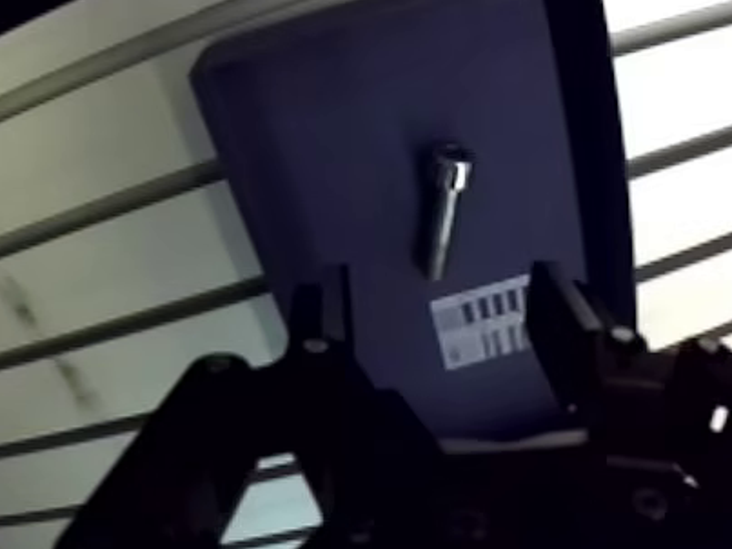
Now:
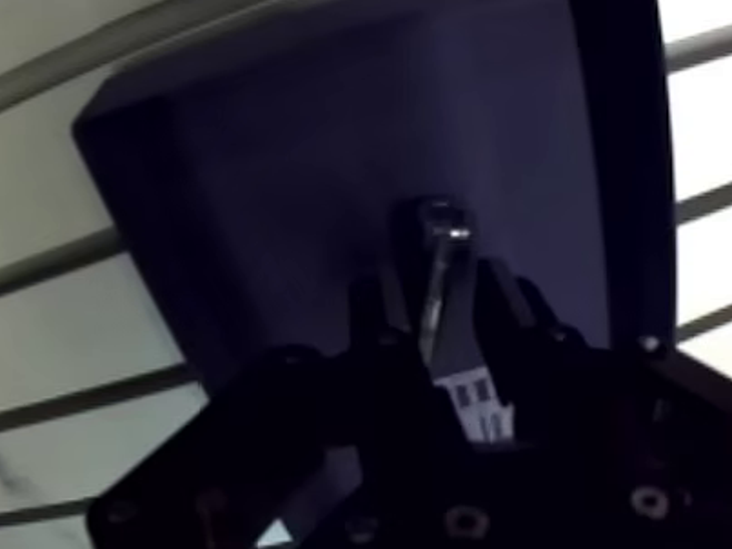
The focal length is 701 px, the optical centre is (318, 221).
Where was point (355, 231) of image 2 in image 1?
[384, 169]
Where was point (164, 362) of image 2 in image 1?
[229, 280]
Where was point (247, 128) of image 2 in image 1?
[307, 87]
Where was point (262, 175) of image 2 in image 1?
[317, 124]
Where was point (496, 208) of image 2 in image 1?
[491, 154]
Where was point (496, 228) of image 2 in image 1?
[491, 170]
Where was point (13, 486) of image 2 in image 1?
[85, 401]
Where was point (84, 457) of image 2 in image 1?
[152, 370]
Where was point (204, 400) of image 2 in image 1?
[258, 315]
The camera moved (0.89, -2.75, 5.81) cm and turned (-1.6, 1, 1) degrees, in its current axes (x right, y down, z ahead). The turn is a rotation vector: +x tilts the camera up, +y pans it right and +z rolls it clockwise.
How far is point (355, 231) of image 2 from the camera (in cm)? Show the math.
Match in image 1: (384, 169)
Lens distortion: small
Without the rotation = (384, 169) rotated by (1.6, -1, -1) degrees = (371, 148)
Disparity in y = 148 - 231 = -83 px
Pixels from centre = 148 - 221 = -73 px
Depth = (focal length × move down - pixels from centre × move ahead) / disparity = (701 × (-2.75) - (-73) × 5.81) / (-83) = (-1927.75 - (-424.13)) / (-83) = -1503.62 / (-83) = 18.1 cm
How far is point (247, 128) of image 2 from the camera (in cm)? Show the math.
Match in image 1: (307, 87)
Lens distortion: small
Without the rotation = (307, 87) rotated by (1.6, -1, -1) degrees = (292, 67)
Disparity in y = 67 - 128 = -61 px
Pixels from centre = 67 - 221 = -154 px
Depth = (focal length × move down - pixels from centre × move ahead) / disparity = (701 × (-2.75) - (-154) × 5.81) / (-61) = (-1927.75 - (-894.74)) / (-61) = -1033.01 / (-61) = 16.9 cm
